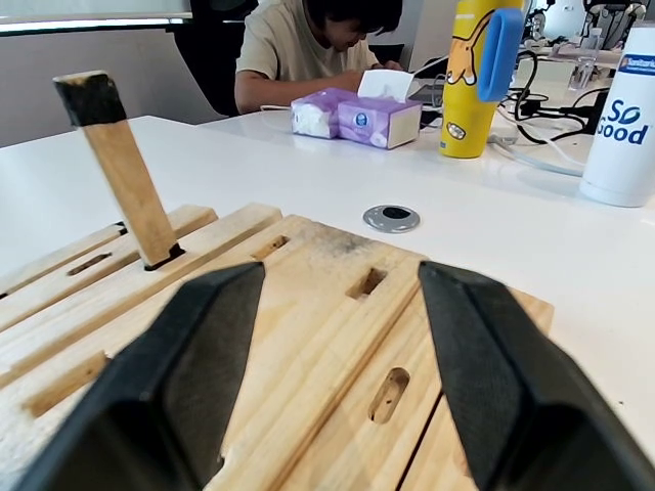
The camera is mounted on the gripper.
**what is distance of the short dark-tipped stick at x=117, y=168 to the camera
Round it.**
7 in

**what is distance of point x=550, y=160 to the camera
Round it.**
18 in

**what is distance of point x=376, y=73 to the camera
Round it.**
21 in

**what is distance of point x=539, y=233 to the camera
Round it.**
11 in

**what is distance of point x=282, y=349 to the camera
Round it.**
6 in

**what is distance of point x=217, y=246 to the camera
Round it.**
10 in

